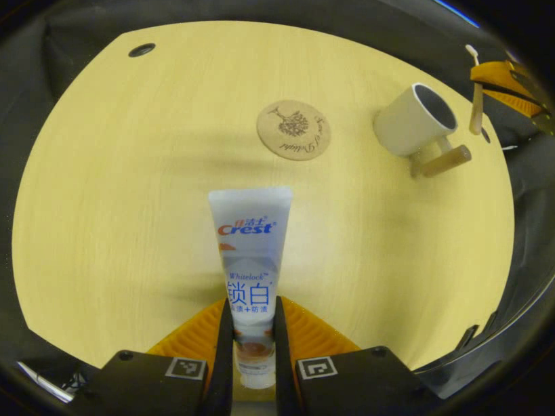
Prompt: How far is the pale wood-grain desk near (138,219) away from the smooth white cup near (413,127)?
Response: Approximately 14.5 inches.

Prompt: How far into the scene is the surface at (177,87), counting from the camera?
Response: Approximately 9.6 inches.

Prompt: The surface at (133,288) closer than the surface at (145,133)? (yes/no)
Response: Yes.

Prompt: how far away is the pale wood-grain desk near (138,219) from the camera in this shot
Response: Approximately 8.6 inches.

